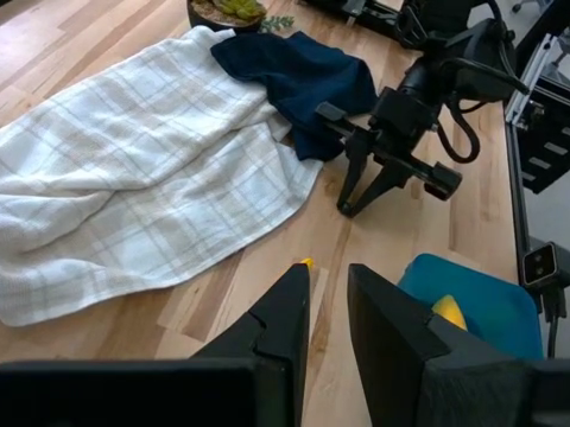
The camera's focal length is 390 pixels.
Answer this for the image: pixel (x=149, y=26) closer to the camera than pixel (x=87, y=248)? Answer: No.
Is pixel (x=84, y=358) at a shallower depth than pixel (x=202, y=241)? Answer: Yes.
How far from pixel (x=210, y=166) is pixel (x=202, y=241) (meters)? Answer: About 0.094 m.
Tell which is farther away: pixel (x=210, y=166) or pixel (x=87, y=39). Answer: Pixel (x=87, y=39).
